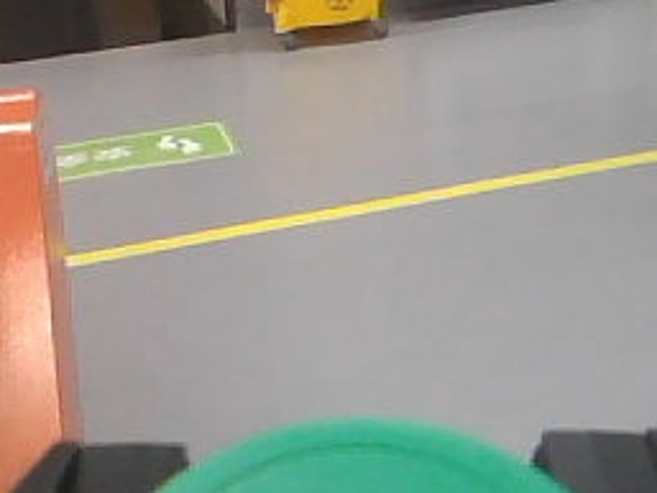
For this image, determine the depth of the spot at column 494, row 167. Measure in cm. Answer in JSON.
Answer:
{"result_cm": 300}
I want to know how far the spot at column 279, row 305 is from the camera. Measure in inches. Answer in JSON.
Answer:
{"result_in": 96}
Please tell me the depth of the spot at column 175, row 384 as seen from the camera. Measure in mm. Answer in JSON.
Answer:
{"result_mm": 2210}
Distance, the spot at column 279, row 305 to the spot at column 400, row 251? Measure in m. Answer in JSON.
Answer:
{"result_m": 0.31}
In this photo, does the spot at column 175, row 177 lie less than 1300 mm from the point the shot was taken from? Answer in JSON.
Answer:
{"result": false}
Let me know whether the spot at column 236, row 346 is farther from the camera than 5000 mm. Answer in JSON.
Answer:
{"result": false}
